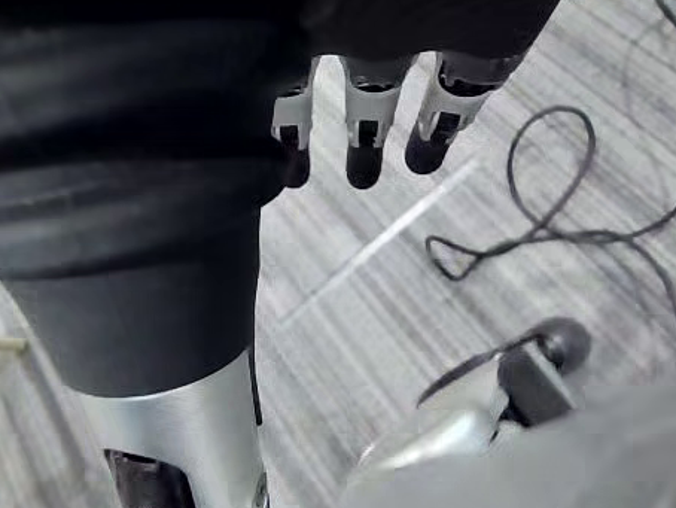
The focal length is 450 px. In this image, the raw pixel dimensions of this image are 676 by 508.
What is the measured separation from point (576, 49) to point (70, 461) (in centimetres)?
93.6

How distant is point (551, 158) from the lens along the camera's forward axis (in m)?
0.582

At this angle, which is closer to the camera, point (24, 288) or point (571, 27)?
point (24, 288)

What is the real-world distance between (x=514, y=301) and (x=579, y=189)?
0.149m

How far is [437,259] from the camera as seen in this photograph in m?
0.588

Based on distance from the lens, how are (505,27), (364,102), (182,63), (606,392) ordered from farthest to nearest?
(606,392) → (364,102) → (505,27) → (182,63)

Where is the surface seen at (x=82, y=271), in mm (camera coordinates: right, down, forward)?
(-31, 2, 52)

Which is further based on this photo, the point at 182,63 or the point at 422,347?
the point at 422,347

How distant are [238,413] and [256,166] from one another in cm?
3.7

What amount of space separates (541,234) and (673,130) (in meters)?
0.173

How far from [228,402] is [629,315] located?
1.814 feet

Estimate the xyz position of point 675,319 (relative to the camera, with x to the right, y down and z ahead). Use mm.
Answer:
(344, 69, 498)

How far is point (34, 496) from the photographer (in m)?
0.671

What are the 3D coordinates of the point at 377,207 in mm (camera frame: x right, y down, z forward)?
(53, -63, 633)

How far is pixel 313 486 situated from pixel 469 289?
1.029 feet

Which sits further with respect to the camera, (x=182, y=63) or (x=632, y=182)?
(x=632, y=182)

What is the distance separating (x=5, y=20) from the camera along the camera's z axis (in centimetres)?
4.0

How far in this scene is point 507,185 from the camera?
1.934 ft

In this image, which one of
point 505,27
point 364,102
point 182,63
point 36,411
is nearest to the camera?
point 182,63

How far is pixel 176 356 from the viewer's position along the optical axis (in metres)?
0.059

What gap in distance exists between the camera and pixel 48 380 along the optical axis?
2.387 ft

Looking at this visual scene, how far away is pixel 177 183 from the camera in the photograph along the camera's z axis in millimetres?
53

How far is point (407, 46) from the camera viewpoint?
0.091 metres
